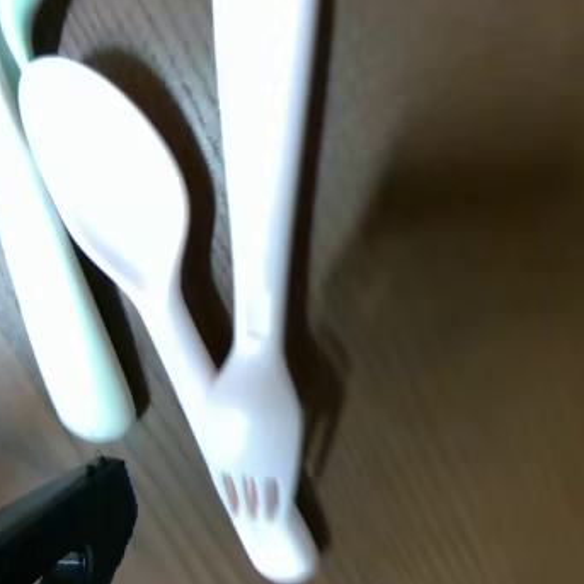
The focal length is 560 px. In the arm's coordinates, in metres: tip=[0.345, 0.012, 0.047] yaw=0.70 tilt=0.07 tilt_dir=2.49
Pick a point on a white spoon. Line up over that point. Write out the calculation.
White spoon: at (114, 181)
Where the gripper would land: (374, 337)
Gap right in the picture ≈ -0.060 m
Gap up in the picture ≈ 0.042 m
Picture right, in the arm's axes = (cos(yaw), sin(yaw)) = (cos(0.70), sin(0.70)) = (0.765, 0.644)
Picture up, in the arm's axes = (-sin(yaw), cos(yaw)) = (-0.644, 0.765)
Move = gap right · picture right + gap up · picture up = -0.060 · (0.765, 0.644) + 0.042 · (-0.644, 0.765) = (-0.073, -0.007) m
Target = tip + move = (0.345, 0.012) + (-0.073, -0.007) = (0.272, 0.005) m
Length of the move = √((-0.073)² + (-0.007)²) = 0.073 m
Already lined up (within 0.02 m)? 0.073 ≥ 0.02, so no
